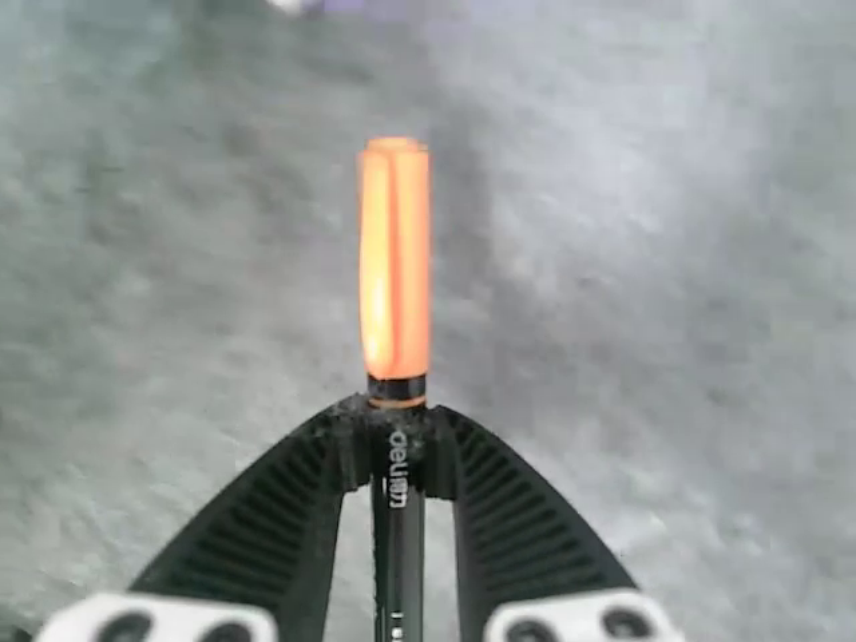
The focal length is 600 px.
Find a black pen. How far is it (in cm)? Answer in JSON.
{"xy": [396, 254], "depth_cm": 10.6}
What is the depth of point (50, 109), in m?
0.126
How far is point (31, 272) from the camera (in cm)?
13.7
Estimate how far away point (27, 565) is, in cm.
16.2
